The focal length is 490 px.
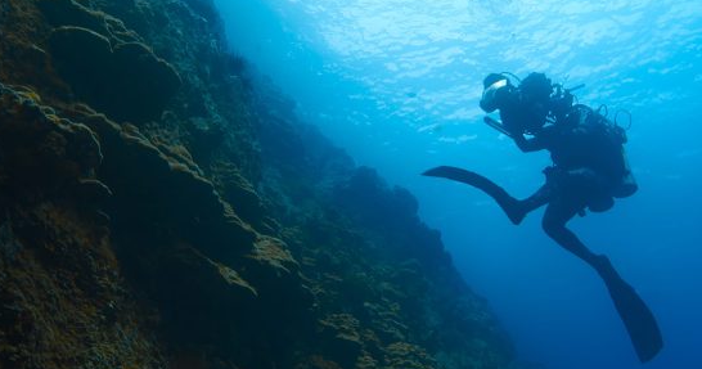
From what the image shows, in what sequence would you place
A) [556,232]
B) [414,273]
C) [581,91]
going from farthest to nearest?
[581,91] > [414,273] > [556,232]

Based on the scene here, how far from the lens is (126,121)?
5.83 metres

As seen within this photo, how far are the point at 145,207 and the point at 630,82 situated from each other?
4137 cm

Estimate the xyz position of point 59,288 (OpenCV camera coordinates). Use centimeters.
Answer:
(-254, 90, 427)

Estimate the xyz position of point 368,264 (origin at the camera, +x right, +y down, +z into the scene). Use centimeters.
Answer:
(50, 235, 1499)

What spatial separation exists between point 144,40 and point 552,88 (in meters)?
7.34

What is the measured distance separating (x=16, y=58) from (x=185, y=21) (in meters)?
6.15

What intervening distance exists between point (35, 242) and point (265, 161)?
12211 millimetres

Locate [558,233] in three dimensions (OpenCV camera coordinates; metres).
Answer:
(3.55, 0.82, 8.74)

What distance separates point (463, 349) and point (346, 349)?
9.66 m

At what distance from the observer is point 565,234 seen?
345 inches

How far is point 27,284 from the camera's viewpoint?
392 centimetres

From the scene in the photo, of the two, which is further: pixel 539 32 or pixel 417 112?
pixel 417 112

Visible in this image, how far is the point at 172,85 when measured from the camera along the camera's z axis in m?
5.70

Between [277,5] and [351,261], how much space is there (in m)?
34.2

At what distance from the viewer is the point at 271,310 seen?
7.29m

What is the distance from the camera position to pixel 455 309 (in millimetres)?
18717

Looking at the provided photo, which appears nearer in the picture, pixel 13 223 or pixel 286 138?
pixel 13 223

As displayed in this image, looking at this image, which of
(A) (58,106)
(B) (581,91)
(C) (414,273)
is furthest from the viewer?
(B) (581,91)

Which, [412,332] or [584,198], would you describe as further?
[412,332]

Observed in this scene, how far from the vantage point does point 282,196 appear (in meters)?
14.6

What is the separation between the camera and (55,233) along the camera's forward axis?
14.3 ft

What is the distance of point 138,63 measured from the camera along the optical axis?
214 inches
